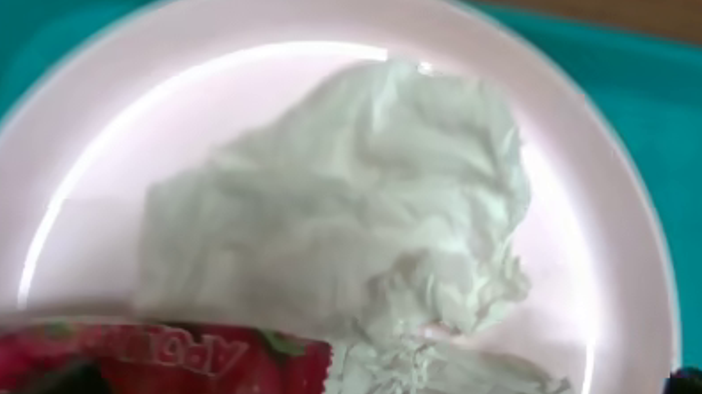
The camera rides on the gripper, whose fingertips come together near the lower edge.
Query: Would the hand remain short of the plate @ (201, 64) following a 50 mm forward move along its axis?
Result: yes
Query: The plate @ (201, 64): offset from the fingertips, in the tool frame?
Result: Move the gripper 5.0 cm to the left, 3.3 cm up and 8.5 cm forward.
